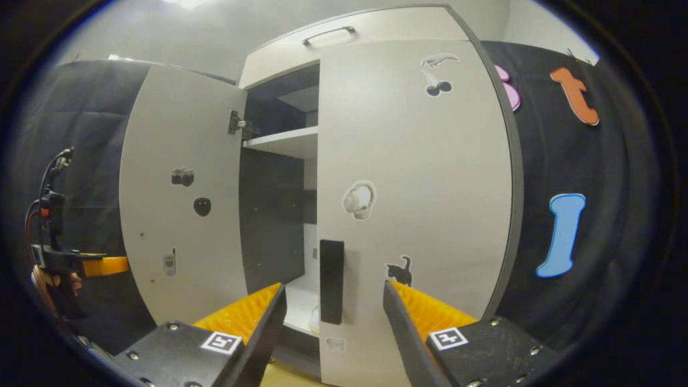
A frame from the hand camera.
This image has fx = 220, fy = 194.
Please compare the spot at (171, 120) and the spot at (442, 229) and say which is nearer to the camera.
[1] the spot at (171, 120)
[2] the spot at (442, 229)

[2] the spot at (442, 229)

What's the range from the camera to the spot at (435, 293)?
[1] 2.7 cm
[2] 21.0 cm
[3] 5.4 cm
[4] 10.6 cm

[2] 21.0 cm

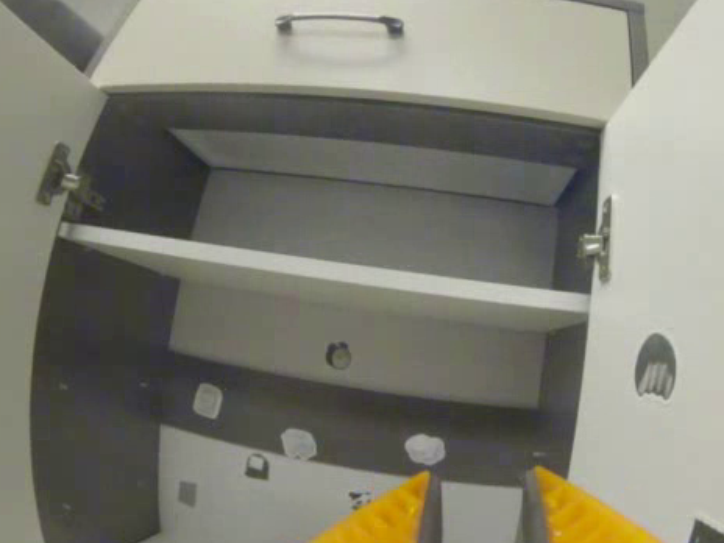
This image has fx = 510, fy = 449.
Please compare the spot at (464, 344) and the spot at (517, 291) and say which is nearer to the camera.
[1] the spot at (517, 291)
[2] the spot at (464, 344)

[1] the spot at (517, 291)

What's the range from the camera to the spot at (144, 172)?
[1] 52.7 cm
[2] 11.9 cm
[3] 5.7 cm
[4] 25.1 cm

[1] 52.7 cm

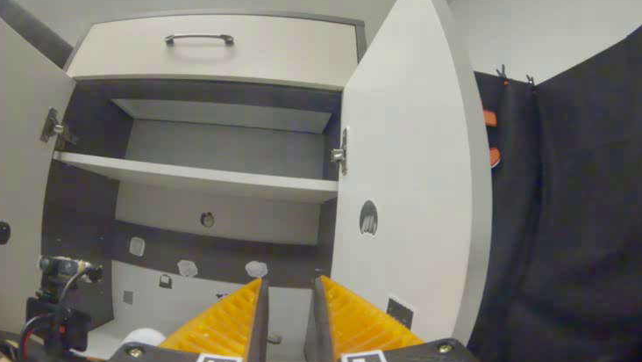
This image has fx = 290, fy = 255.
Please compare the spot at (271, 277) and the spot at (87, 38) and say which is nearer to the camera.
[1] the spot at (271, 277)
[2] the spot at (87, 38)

[2] the spot at (87, 38)

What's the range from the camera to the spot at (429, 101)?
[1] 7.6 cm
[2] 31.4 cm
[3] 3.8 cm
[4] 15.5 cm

[4] 15.5 cm

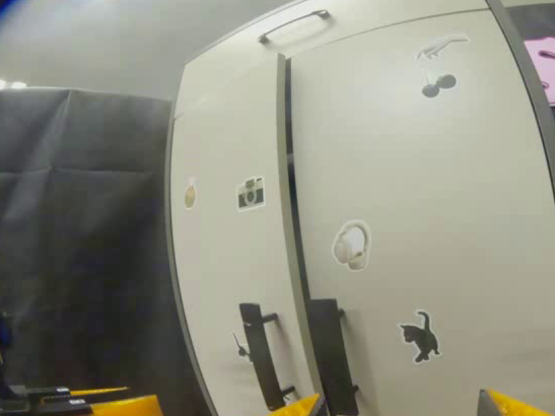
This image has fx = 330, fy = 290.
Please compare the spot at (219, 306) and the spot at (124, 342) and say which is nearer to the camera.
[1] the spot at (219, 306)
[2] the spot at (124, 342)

[1] the spot at (219, 306)

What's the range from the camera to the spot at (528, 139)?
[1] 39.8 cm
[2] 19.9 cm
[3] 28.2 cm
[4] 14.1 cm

[2] 19.9 cm

